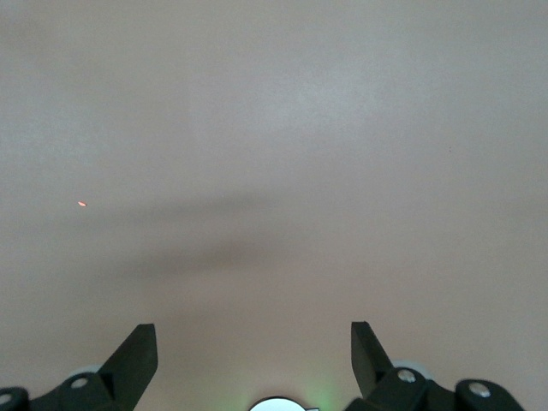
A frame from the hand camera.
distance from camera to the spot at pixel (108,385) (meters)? about 0.114 m
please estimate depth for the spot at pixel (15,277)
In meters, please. about 0.660 m
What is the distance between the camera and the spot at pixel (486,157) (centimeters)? about 62.0 cm
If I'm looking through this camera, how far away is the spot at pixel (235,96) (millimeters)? about 595 mm
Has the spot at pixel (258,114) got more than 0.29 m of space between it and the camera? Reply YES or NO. YES
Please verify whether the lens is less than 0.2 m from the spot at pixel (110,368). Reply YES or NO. YES
